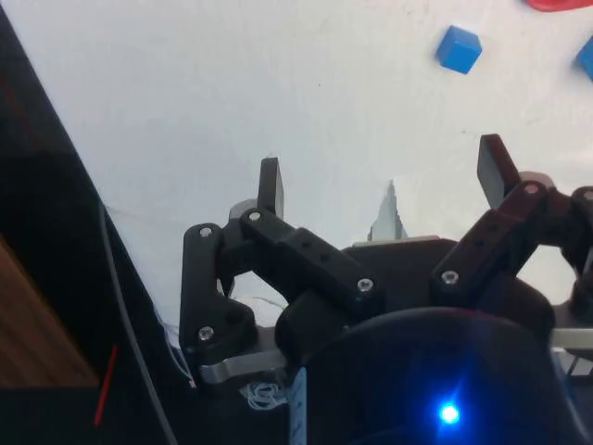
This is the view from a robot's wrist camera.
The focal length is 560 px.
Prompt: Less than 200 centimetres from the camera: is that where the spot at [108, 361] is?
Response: Yes

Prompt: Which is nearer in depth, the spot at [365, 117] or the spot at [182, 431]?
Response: spot at [365, 117]

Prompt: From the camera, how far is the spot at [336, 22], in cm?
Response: 54.3

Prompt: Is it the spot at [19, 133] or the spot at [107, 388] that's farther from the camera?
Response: spot at [19, 133]

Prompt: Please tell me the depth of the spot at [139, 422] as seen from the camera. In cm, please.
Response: 116.8

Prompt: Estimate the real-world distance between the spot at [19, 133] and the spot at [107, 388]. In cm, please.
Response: 67.3

